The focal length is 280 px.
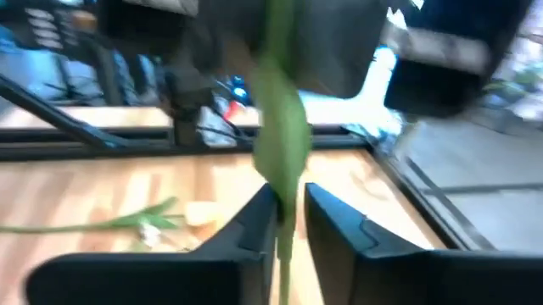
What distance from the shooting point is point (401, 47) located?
11.9cm

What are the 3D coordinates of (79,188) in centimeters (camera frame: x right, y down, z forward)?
(-28.7, 5.8, 41.2)

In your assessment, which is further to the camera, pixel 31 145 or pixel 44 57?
pixel 44 57

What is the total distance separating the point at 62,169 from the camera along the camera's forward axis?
440mm

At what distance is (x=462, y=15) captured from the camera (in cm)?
12.1

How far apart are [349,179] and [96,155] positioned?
44.1 cm

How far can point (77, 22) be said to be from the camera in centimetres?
130.0

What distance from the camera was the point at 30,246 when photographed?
1.080 ft

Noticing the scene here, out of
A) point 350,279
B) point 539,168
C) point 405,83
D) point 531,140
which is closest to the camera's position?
point 350,279

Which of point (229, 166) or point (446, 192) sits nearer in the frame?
point (229, 166)

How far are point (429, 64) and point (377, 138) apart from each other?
1.563ft

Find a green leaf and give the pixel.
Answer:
[280, 135]

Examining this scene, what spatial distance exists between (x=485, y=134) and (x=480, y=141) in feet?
0.667

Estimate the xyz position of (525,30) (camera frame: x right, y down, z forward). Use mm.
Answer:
(108, -51, 115)

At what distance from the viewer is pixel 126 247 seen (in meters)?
0.341

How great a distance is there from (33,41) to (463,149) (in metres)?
3.019

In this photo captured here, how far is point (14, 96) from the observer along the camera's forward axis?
38.6 centimetres

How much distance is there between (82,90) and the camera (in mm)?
2043
